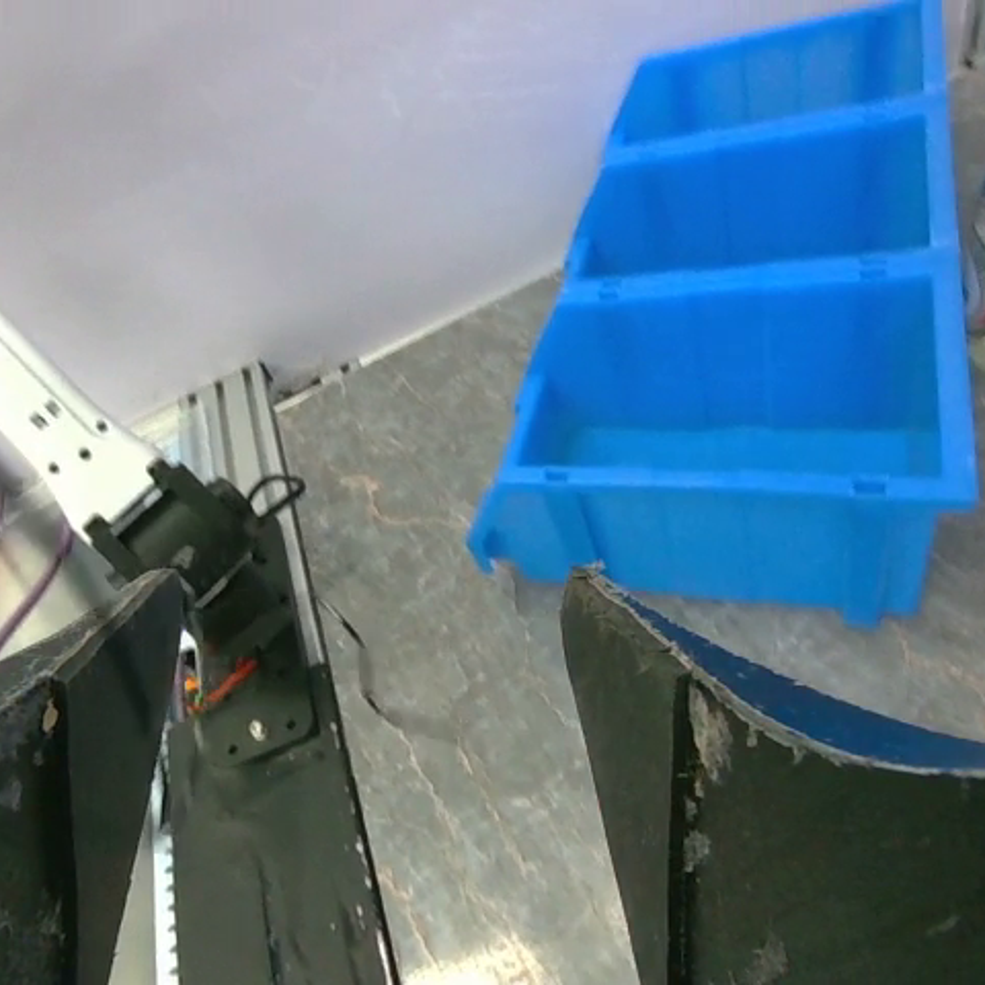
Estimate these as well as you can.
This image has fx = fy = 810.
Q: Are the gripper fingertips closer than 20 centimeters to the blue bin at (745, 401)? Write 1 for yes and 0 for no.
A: 0
